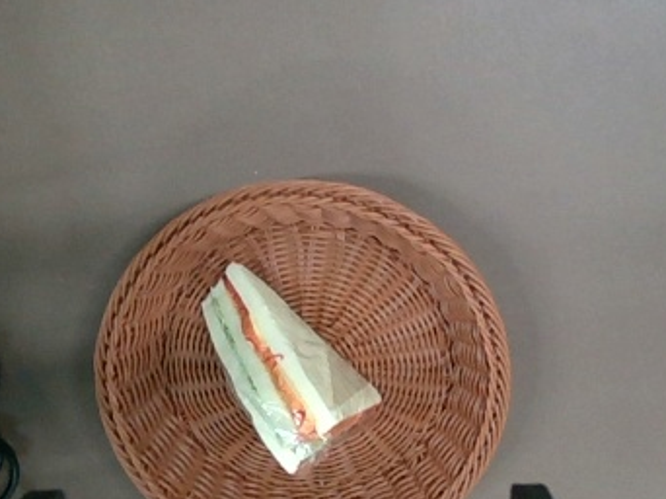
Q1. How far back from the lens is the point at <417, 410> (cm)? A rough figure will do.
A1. 59 cm.

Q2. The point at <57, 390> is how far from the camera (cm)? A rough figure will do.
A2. 61 cm.

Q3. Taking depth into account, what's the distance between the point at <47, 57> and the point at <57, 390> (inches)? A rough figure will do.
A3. 10 in.

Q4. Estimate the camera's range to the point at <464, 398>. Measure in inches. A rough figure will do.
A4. 22 in.

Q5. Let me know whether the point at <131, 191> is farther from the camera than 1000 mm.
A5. No.

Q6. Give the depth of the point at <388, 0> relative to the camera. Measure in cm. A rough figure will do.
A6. 53 cm.

